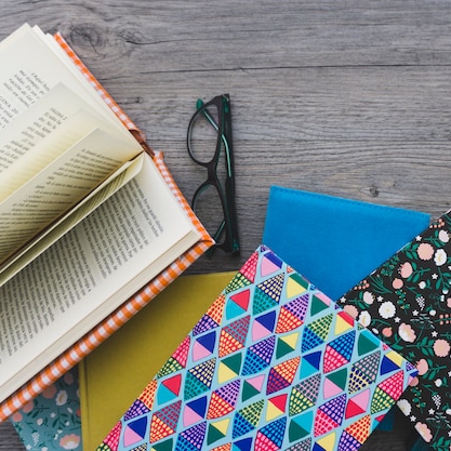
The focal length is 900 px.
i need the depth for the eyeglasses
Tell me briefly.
79.8 centimeters.

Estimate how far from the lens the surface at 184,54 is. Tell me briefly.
It's about 79.4 centimeters away.

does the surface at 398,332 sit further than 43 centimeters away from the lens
Yes.

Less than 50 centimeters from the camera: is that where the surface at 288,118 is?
No.

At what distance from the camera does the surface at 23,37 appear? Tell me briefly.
That's 71.3 centimeters.

